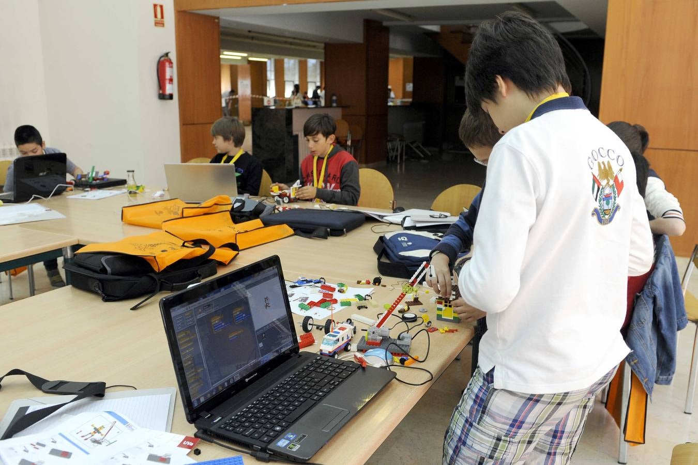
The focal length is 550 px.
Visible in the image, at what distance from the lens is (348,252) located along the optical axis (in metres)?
2.54

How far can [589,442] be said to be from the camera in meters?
2.36

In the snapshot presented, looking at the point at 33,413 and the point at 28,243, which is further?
the point at 28,243

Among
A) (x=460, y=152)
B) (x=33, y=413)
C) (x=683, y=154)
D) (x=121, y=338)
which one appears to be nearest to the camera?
(x=33, y=413)

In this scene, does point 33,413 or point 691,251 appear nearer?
point 33,413

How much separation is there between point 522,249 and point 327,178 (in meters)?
2.98

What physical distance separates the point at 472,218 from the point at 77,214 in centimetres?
243

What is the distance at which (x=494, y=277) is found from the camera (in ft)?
3.40

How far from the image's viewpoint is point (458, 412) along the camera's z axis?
1.28m

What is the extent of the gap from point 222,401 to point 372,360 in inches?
17.2

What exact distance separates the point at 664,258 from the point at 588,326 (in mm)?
1209

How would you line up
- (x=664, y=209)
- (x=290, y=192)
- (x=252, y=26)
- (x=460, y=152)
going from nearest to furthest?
(x=664, y=209), (x=290, y=192), (x=252, y=26), (x=460, y=152)

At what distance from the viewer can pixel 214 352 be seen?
3.97ft

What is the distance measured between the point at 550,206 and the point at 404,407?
0.57 meters

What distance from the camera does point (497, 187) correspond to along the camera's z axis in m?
1.03

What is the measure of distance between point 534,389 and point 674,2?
4.80 metres

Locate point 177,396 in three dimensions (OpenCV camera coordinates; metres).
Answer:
(-0.41, 0.39, 1.31)

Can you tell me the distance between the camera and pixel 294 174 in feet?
29.3

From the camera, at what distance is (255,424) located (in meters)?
1.15

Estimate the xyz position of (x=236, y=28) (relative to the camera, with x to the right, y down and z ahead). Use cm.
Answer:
(-194, -350, 950)

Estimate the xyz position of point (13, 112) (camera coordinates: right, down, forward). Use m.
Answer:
(-3.71, -1.32, 6.11)

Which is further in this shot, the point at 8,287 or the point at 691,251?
the point at 691,251

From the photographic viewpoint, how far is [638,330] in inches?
80.7
